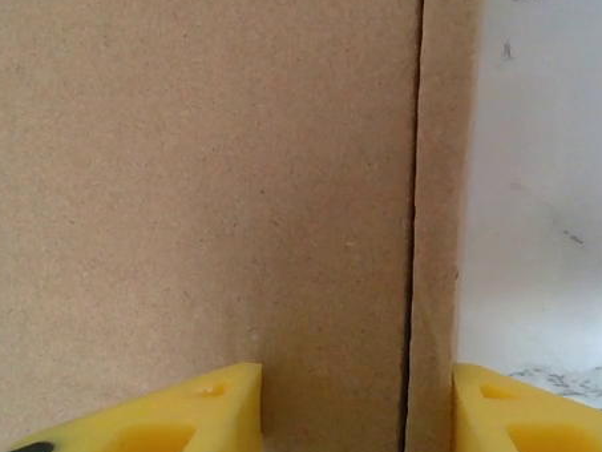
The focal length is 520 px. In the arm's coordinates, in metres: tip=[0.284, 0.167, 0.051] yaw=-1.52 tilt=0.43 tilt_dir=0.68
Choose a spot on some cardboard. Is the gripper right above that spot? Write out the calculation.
Cardboard: at (174, 84)
Going straight down, the gripper lands at: (371, 360)
Error right in the picture ≈ -0.044 m
Error up in the picture ≈ 0.056 m
Picture right, in the arm's axes = (cos(yaw), sin(yaw)) = (cos(-1.52), sin(-1.52)) = (0.051, -0.999)
Picture up, in the arm's axes = (-sin(yaw), cos(yaw)) = (0.999, 0.051)
Move = error right × picture right + error up × picture up = -0.044 × (0.051, -0.999) + 0.056 × (0.999, 0.051) = (0.054, 0.047) m
Target = tip + move = (0.284, 0.167) + (0.054, 0.047) = (0.338, 0.214) m
Length of the move = √(0.054² + 0.047²) = 0.072 m
Lined up (within 0.02 m)? 0.072 ≥ 0.02, so no
